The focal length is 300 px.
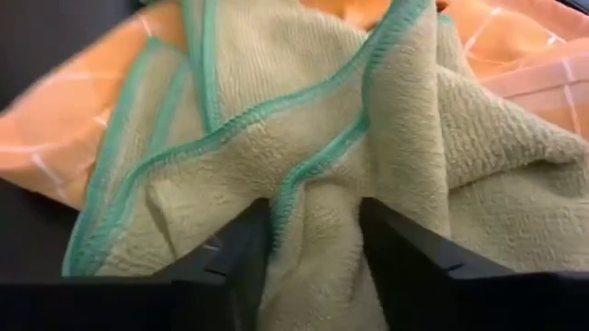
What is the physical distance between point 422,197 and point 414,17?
6.4cm

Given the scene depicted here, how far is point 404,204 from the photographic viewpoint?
0.102 m

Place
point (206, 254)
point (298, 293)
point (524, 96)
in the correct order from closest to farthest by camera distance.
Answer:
point (206, 254), point (298, 293), point (524, 96)

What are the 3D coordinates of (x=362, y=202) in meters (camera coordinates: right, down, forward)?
(0.024, 0.013, 0.104)

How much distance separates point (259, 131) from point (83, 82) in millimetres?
86

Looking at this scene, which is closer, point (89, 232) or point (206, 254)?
point (206, 254)

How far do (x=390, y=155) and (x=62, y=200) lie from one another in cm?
11.8

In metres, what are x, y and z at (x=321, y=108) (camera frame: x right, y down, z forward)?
(0.011, -0.022, 0.115)

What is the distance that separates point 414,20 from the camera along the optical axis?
10.6 cm

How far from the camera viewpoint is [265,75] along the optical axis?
0.407 ft

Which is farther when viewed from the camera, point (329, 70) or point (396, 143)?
point (329, 70)

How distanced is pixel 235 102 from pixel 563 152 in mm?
122

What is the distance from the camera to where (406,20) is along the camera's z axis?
106 millimetres

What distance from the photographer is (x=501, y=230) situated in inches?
4.16

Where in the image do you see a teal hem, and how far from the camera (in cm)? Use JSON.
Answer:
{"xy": [310, 165], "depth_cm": 10.6}

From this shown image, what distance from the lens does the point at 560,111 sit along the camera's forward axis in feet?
0.384

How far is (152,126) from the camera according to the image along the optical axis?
0.122 metres

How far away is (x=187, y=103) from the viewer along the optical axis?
124 millimetres
